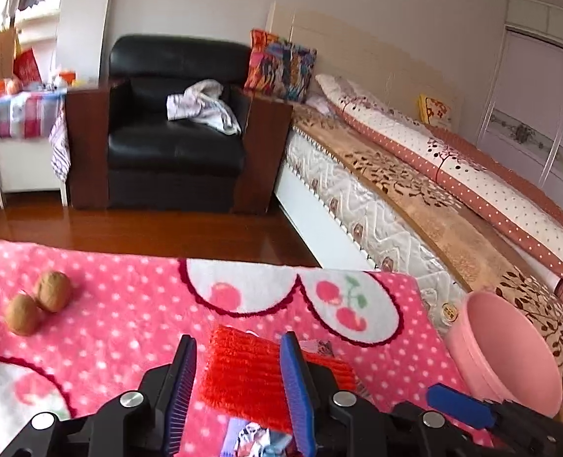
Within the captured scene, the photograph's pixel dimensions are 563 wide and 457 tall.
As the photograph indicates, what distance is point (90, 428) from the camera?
57 mm

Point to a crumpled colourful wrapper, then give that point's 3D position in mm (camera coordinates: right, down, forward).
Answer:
[263,449], at (-6, 112, 126)

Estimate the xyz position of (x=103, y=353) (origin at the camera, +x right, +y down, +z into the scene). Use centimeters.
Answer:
(-13.4, 9.4, 18.9)

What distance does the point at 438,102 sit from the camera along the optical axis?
1975mm

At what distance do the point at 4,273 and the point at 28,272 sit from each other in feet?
0.097

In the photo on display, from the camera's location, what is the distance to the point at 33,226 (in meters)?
0.951

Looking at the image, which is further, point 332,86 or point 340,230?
point 332,86

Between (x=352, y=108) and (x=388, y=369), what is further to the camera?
(x=352, y=108)

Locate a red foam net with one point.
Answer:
(241, 384)

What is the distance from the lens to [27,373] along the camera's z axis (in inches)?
5.76

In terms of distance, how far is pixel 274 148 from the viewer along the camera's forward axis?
1253mm

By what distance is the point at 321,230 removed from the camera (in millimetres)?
1050

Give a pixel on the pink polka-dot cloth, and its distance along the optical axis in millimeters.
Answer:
[138, 313], 232 millimeters

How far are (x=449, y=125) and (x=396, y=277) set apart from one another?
2228mm

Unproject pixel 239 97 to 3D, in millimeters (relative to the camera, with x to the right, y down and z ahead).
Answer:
(-168, -587, 1261)

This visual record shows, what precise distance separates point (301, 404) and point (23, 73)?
1992 mm

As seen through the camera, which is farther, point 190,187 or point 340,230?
point 190,187

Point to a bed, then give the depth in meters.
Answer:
[459, 196], 0.791 meters

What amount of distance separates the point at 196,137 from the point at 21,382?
1.116 metres

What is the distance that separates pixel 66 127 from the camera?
2.938ft

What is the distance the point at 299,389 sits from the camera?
8.4cm

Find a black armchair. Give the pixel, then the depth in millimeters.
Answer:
(178, 136), 1111 millimeters
